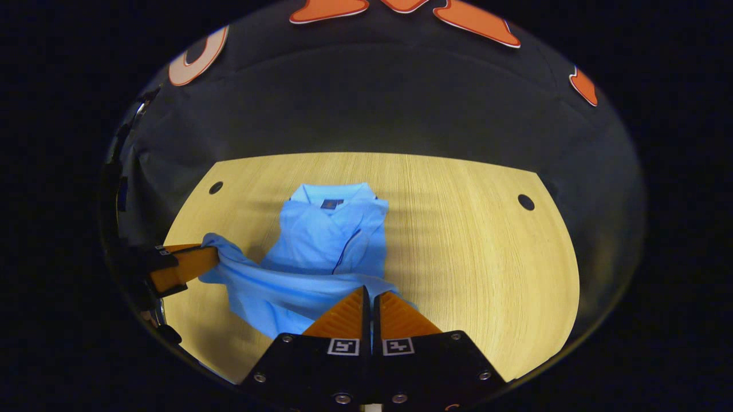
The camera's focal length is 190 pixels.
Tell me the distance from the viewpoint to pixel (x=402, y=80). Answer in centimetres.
25.8 centimetres

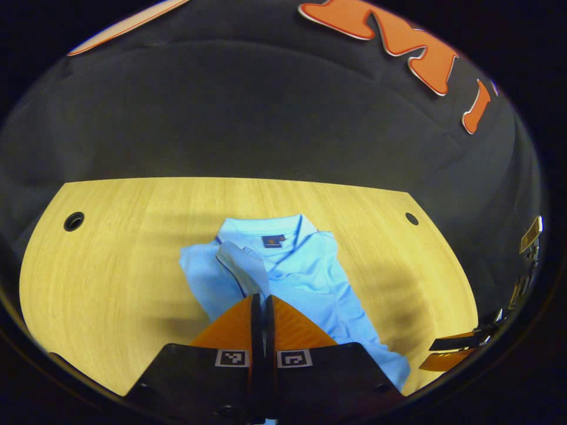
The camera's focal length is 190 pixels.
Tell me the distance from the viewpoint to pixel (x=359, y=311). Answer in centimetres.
24.5 centimetres

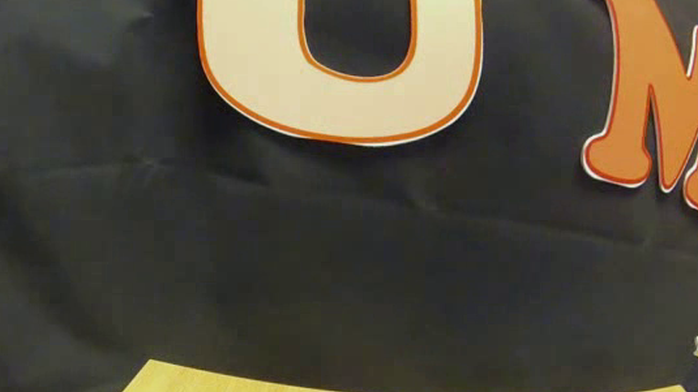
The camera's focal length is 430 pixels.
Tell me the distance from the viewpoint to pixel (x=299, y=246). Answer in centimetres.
49.4 centimetres

